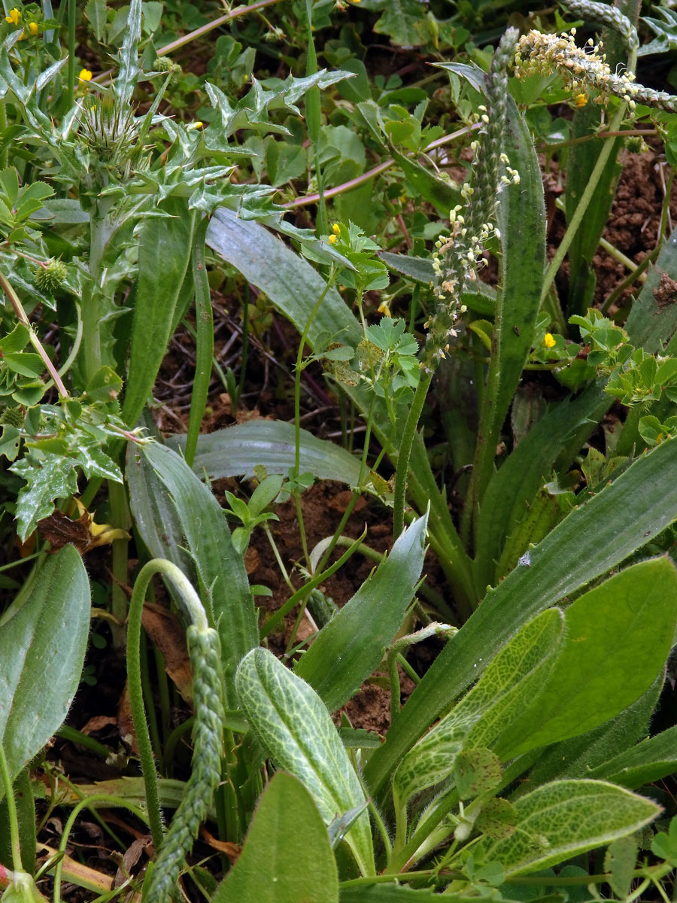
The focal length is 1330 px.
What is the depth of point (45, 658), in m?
0.26
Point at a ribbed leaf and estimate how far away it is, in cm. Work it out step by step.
Position in the image: (513, 296)
Opposite edges: (480, 542), (513, 101)
Size in pixels = √((513 - 480)² + (542 - 101)²) = 442 px
True size ≈ 11.0 cm
Distance = focal length × true size / size in pixels = 1330 × 11.0 / 442 = 33.1 cm
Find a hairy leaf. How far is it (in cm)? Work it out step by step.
Position in the image: (304, 742)
Opposite edges: (248, 654), (373, 872)
Size in pixels = √((373 - 248)² + (872 - 654)²) = 251 px
True size ≈ 4.6 cm
Distance = focal length × true size / size in pixels = 1330 × 4.6 / 251 = 24.4 cm
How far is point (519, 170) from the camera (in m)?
0.33
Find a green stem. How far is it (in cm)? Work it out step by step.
Position in the image: (135, 672)
Opposite edges: (154, 845), (159, 558)
Size in pixels = √((159 - 154)² + (845 - 558)²) = 287 px
True size ≈ 5.0 cm
Distance = focal length × true size / size in pixels = 1330 × 5.0 / 287 = 23.2 cm
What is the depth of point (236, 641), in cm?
27.6
